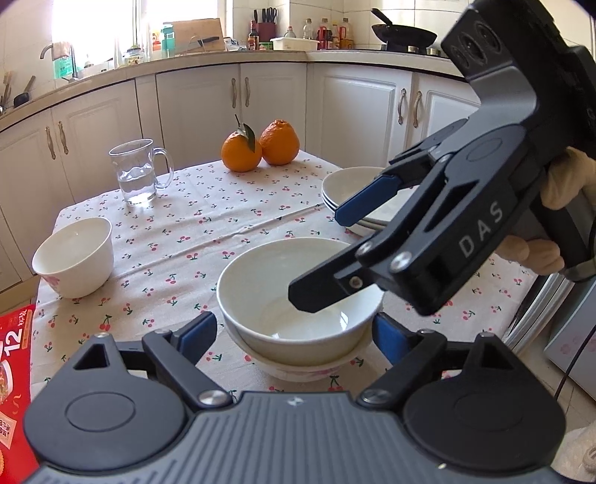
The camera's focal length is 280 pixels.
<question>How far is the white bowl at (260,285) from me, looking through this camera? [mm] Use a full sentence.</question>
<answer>The estimated depth of the white bowl at (260,285) from the camera is 191 millimetres.</answer>
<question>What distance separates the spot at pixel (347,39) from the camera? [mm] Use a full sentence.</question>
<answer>From where the picture was taken, the spot at pixel (347,39) is about 1353 millimetres away.</answer>
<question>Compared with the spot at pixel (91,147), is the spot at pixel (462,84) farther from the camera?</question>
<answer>no</answer>
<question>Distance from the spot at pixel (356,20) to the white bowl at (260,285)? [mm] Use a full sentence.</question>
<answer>Taking depth into account, the white bowl at (260,285) and the spot at pixel (356,20) are 1878 millimetres apart.</answer>
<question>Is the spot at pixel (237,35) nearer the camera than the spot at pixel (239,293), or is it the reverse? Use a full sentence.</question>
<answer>Comparing how far the spot at pixel (237,35) and the spot at pixel (239,293) are from the camera, the nearer is the spot at pixel (239,293).</answer>
